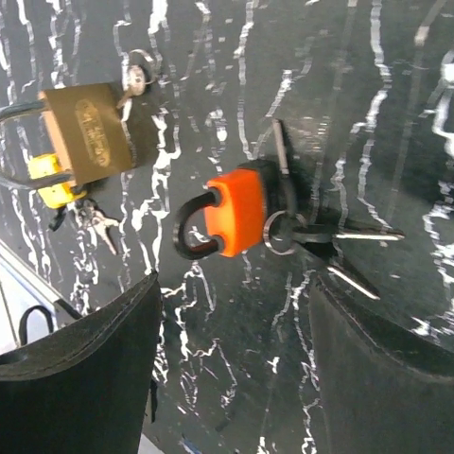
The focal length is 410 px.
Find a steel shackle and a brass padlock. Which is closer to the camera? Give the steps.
Steel shackle: at (14, 111), depth ≈ 25.7 cm
Brass padlock: at (76, 108), depth ≈ 28.3 cm
Comparison: 25.7 < 28.3
Closer: steel shackle
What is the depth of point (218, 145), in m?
0.253
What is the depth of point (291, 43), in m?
0.198
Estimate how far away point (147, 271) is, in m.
0.364
